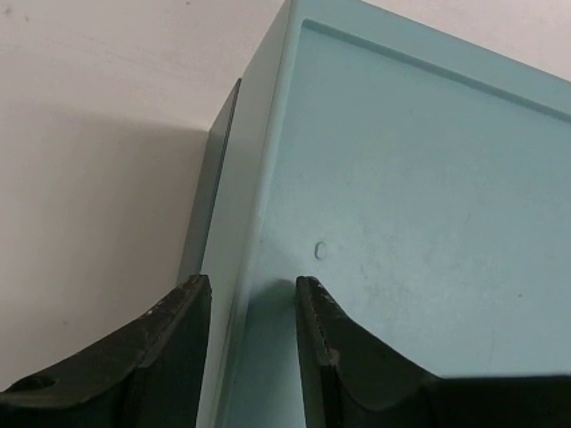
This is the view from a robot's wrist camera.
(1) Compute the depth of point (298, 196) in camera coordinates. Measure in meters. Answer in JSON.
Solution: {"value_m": 0.165}
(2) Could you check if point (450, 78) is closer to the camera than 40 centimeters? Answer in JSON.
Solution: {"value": true}
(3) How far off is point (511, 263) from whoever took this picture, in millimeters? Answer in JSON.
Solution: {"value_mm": 176}
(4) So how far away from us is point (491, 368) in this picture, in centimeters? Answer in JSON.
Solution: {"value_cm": 16.9}
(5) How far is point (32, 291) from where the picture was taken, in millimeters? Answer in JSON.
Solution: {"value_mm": 279}
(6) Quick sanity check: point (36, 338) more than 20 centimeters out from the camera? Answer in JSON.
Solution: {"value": true}
